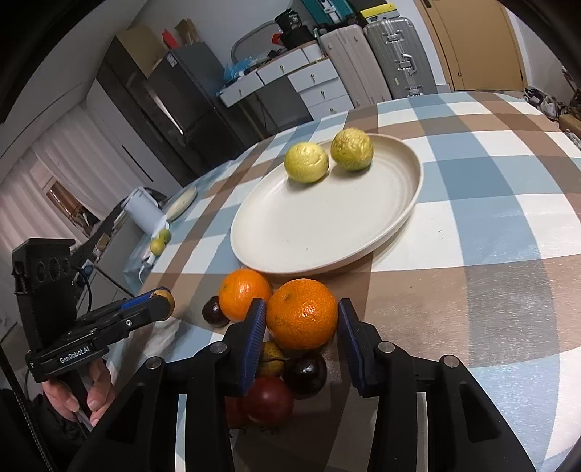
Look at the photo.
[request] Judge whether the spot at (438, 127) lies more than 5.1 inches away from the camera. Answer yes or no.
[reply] Yes.
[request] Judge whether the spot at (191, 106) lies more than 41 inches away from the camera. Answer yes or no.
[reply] Yes.
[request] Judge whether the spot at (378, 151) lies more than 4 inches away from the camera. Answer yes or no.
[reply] Yes.
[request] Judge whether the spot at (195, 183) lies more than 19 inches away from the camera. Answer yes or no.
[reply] Yes.
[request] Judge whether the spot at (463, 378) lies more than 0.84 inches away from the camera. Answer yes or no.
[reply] Yes.
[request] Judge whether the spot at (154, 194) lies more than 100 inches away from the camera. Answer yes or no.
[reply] No.
